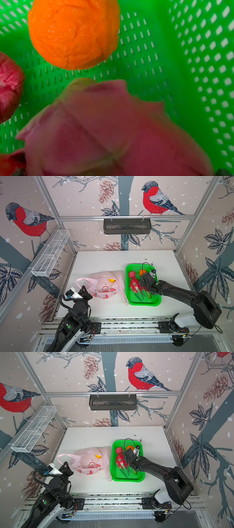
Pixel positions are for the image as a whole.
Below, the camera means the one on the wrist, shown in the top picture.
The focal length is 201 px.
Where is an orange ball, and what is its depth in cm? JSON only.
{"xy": [74, 18], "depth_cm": 13.0}
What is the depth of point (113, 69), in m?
0.187
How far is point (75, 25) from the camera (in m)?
0.131
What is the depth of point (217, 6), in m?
0.110
